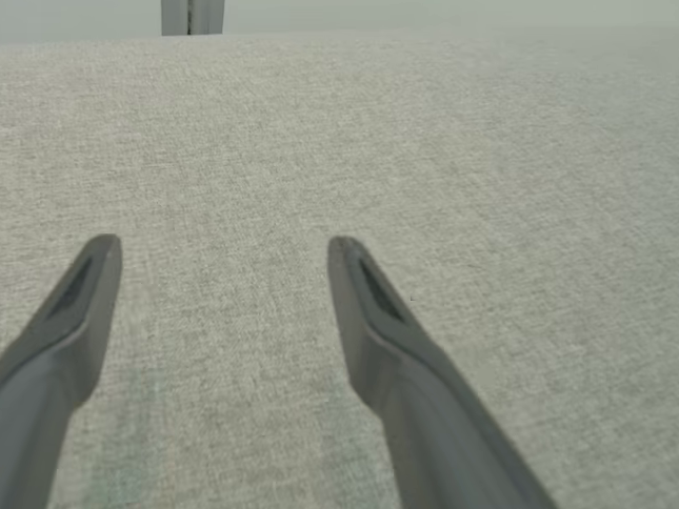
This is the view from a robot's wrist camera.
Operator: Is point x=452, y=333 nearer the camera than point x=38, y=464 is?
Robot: No.
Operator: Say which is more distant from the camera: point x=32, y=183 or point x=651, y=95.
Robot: Point x=651, y=95.
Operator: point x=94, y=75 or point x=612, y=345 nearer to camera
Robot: Point x=612, y=345.
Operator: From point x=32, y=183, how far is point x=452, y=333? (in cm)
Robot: 14.5 cm.
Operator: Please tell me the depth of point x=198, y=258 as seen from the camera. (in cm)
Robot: 15.6 cm.
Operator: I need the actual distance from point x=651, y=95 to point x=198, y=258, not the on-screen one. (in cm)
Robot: 29.1 cm.
